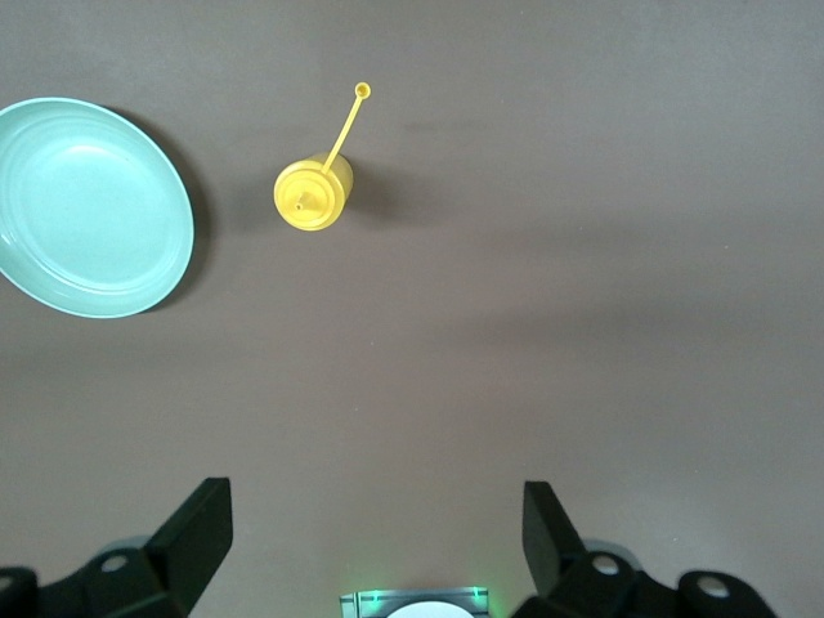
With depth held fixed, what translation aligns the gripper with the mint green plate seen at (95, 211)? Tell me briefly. 288 mm left and 118 mm up should do it.
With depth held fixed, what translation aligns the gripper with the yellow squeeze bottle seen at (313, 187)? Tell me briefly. 55 mm left and 122 mm up should do it.
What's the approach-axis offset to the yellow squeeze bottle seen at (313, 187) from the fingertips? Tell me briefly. Approximately 182 mm.
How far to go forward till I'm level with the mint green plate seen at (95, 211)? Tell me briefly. 322 mm.
